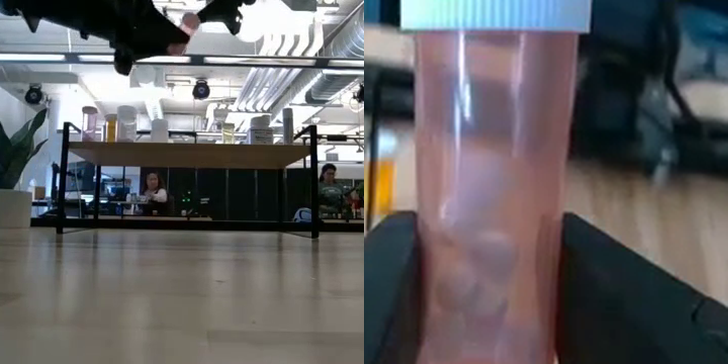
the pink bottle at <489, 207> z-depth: 9.2 cm
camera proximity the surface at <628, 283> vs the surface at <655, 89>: the surface at <628, 283>
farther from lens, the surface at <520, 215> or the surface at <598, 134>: the surface at <598, 134>
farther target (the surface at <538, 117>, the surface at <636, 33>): the surface at <636, 33>
